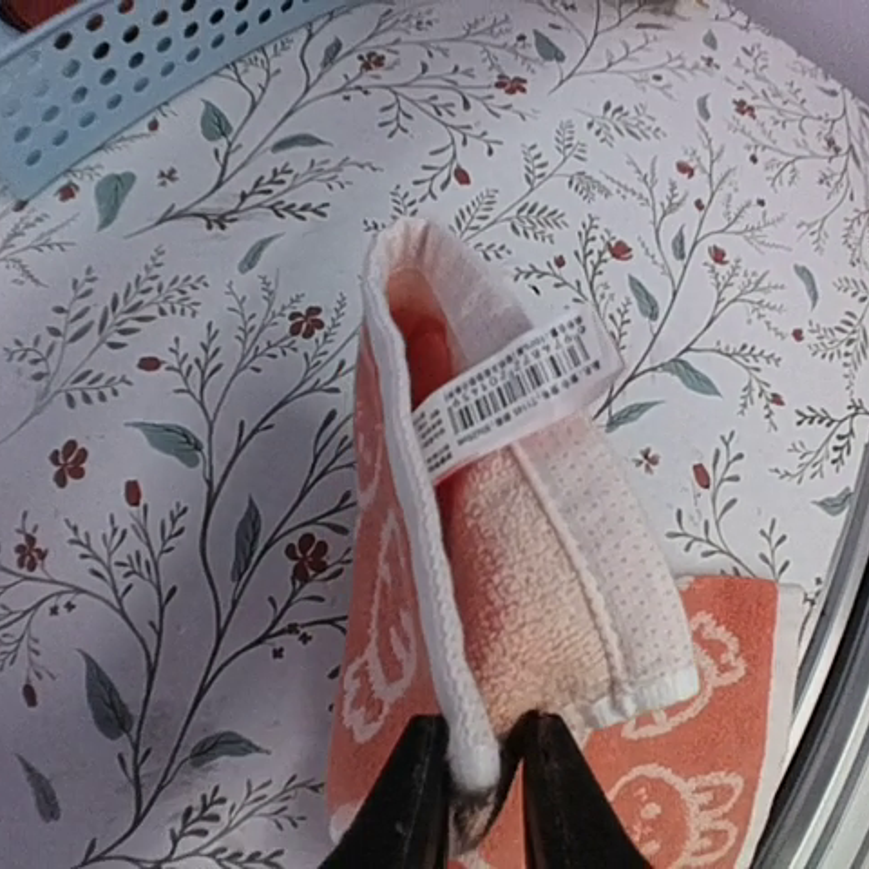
Is the basket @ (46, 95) at a distance of less than 20 centimeters from the tips of the gripper fingers? Format: JSON
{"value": false}
Forward gap along the approach axis between gripper tips and the towel @ (516, 592)? In cm, please. Format: JSON
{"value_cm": 1.0}
Which way, and how far, should the hand shift sideways to be centered on the towel @ (516, 592)? In cm, please. Format: JSON Count right as positive.
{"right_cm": 0.4}
